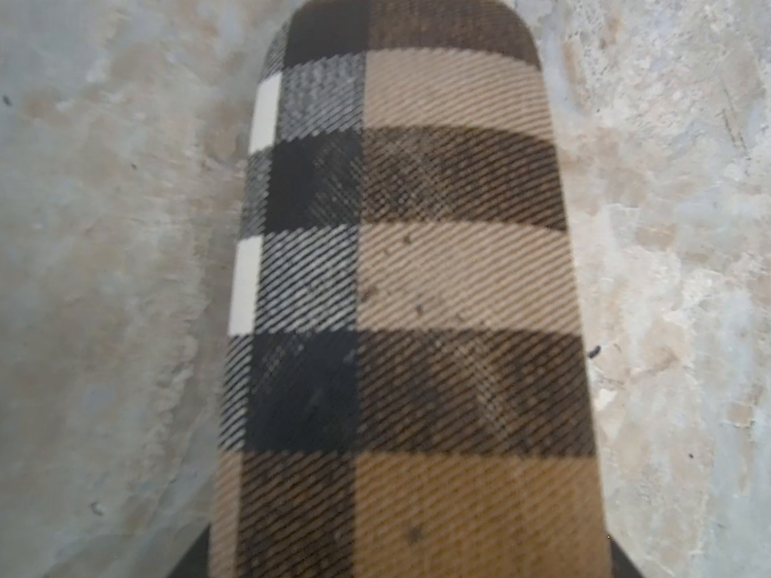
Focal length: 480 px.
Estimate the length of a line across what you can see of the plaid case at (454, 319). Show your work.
True size ~ 6.1 cm
Edges: (230, 319), (578, 319)
Size in the image = 578 - 230 = 348 px
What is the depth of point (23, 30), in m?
0.102
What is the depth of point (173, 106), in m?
0.110
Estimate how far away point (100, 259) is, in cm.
10.4
